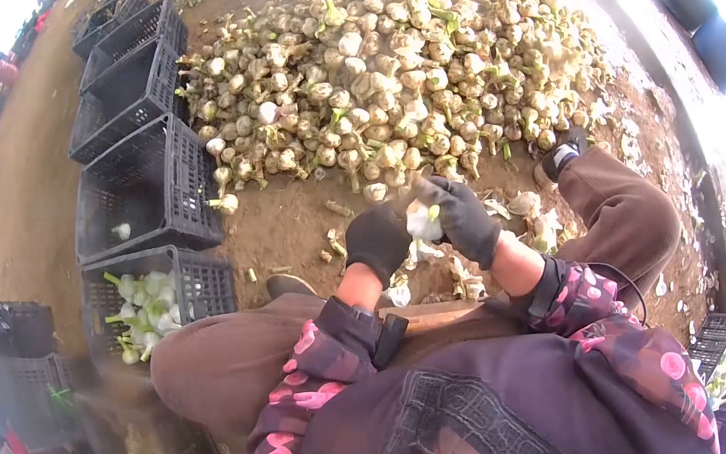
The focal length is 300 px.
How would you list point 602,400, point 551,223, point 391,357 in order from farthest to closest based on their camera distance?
point 551,223 → point 391,357 → point 602,400

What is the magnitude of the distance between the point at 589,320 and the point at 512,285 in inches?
4.33

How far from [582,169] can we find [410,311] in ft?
1.647

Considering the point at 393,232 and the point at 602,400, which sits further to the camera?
the point at 393,232

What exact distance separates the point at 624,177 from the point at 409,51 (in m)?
0.546

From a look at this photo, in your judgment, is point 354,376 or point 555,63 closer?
point 354,376

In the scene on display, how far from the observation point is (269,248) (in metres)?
0.718

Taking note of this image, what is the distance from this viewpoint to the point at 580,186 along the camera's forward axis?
489 mm

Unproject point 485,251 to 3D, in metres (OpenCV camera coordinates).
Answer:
(0.139, 0.028, 0.316)

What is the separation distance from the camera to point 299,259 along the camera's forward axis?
707mm

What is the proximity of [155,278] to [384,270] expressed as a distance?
69.2cm

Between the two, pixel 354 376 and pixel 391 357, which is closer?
pixel 354 376

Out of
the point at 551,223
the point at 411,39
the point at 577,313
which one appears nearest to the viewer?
the point at 577,313

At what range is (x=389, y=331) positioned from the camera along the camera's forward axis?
1.154ft

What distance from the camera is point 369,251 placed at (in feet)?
1.187

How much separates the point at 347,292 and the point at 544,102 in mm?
683

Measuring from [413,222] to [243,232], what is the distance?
53.9 centimetres

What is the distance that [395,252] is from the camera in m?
0.365

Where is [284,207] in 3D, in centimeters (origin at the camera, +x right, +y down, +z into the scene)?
(-20.0, -4.9, 73.1)

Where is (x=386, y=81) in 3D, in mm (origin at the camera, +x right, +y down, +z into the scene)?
(53, -336, 620)

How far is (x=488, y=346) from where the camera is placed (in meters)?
0.209

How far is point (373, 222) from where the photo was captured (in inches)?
14.88

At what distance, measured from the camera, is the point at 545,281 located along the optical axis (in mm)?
297
